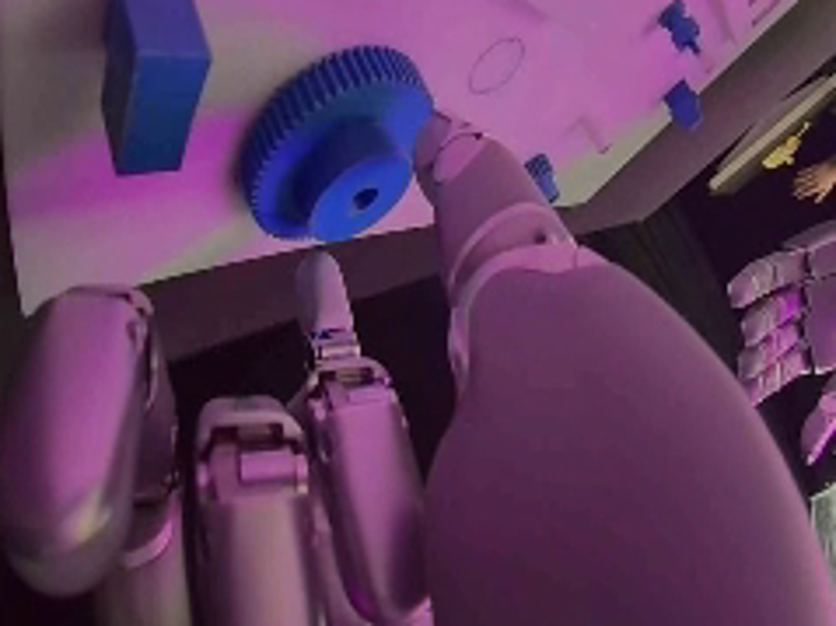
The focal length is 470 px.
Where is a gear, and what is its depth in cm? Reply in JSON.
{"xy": [341, 145], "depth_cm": 11.4}
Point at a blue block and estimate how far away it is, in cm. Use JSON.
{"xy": [155, 61], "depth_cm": 5.3}
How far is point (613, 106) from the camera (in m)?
0.244
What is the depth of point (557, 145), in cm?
24.8
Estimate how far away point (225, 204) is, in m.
0.130
